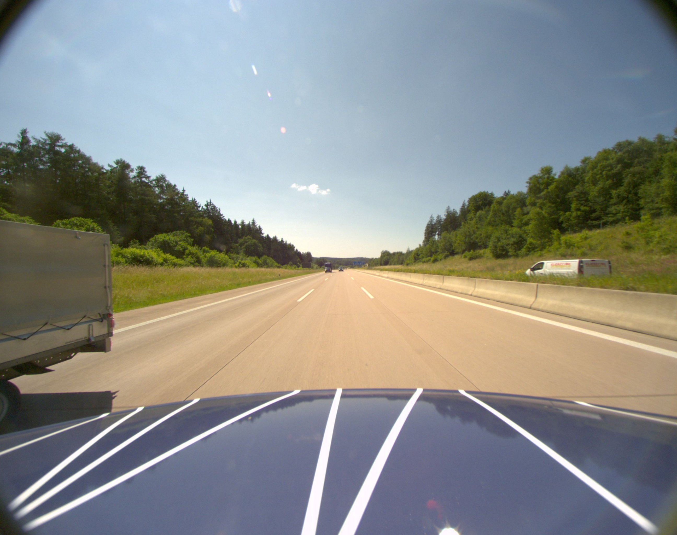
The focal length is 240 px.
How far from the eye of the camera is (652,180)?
1444 inches

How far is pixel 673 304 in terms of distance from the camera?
448 centimetres

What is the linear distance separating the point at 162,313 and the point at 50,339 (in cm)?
810

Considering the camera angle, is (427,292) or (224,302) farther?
(427,292)

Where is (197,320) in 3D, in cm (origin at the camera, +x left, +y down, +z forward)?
(477, 170, 794)

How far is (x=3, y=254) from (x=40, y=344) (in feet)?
3.22

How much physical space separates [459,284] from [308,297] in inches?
321

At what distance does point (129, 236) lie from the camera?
6020 centimetres

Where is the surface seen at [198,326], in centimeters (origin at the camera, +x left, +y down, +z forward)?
(427, 170, 719)

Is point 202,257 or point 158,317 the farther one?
point 202,257

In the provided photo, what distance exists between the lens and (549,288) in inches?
291

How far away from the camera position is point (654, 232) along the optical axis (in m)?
27.3

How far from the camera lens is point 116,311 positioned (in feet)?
11.2

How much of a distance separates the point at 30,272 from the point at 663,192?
5905 centimetres

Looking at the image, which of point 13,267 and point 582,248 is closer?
point 13,267

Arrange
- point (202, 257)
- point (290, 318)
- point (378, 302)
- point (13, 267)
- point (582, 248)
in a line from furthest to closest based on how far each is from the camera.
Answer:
point (202, 257), point (582, 248), point (378, 302), point (290, 318), point (13, 267)

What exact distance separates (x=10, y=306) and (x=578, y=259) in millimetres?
47176

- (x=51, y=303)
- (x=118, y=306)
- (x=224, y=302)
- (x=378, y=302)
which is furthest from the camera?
(x=224, y=302)

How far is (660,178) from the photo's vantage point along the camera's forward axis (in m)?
36.1

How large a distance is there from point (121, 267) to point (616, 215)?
6323cm

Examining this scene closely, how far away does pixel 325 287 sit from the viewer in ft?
62.3

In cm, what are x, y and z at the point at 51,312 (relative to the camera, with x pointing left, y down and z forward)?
(325, 48, 268)

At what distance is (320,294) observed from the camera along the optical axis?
49.0 feet
